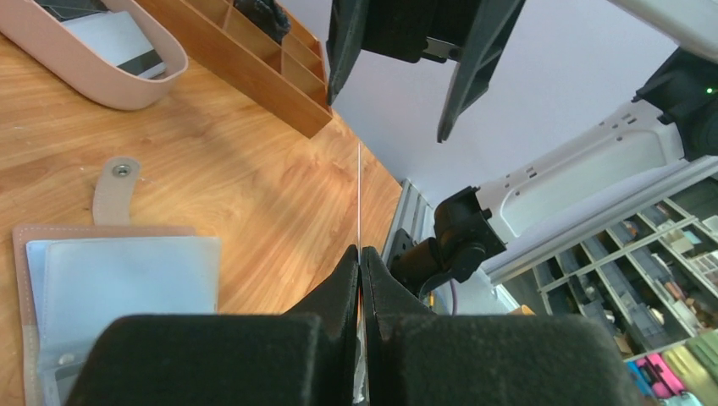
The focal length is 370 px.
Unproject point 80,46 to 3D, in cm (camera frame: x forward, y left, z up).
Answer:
(25.5, 20.2, 11.3)

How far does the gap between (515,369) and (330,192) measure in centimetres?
46.9

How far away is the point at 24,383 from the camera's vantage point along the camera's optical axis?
170 millimetres

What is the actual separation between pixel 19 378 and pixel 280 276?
18.7 cm

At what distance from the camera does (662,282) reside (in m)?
4.065

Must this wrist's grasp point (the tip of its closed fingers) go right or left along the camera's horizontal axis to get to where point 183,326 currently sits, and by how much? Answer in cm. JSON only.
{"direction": "left", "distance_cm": 1.6}

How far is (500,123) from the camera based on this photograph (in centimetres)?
68.9

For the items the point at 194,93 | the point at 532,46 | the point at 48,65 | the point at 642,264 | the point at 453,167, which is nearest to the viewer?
the point at 48,65

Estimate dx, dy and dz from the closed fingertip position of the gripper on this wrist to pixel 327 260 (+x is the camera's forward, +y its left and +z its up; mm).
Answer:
(254, 41, -41)

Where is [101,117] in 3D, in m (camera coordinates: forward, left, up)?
(0.285, 0.208, 0.071)

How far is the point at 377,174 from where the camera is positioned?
0.661 m

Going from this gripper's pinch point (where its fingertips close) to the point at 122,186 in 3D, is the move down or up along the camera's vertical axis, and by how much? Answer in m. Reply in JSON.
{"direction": "up", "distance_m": 0.032}

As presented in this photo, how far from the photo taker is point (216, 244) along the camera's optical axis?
25.0cm

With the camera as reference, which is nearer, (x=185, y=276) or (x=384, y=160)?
(x=185, y=276)

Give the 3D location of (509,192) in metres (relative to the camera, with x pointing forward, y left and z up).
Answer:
(0.411, -0.162, 0.016)

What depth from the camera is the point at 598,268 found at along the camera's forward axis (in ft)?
15.908

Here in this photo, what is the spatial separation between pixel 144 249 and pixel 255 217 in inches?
5.58

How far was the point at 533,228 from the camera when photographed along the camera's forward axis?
0.746 metres

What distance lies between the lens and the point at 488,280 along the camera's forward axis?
80.6 centimetres

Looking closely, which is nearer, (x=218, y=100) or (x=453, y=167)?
(x=218, y=100)

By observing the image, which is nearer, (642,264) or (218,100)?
(218,100)

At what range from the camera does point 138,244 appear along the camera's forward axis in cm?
21.5

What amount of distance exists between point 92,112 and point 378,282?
0.296 metres

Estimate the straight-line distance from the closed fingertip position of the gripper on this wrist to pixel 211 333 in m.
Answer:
0.117

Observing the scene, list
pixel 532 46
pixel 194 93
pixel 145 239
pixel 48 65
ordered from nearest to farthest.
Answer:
1. pixel 145 239
2. pixel 48 65
3. pixel 194 93
4. pixel 532 46

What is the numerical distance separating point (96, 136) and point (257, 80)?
22.4cm

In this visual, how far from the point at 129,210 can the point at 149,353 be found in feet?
0.895
